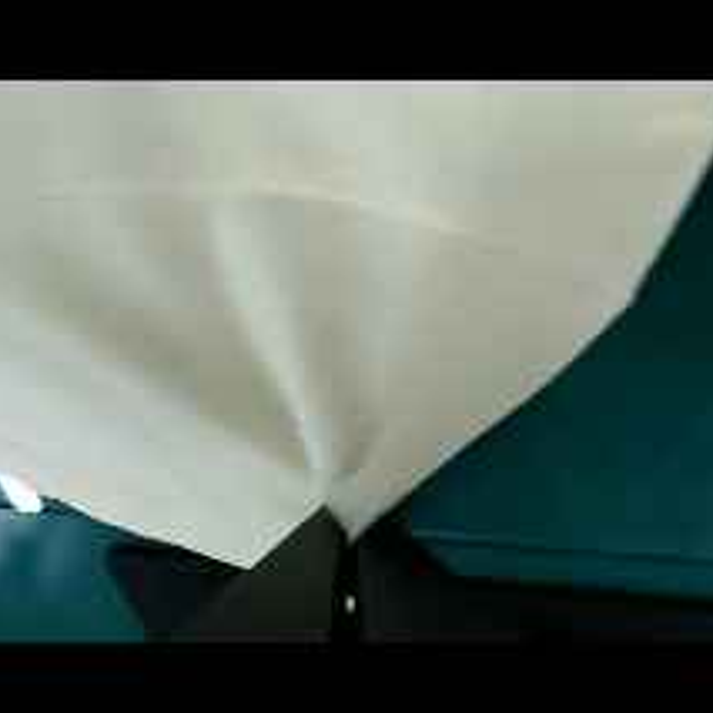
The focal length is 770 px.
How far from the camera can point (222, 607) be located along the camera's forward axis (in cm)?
11.0

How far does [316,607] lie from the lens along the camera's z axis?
0.11 meters

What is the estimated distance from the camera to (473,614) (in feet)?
0.36

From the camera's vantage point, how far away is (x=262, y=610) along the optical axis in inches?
4.29

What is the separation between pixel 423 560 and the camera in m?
0.13
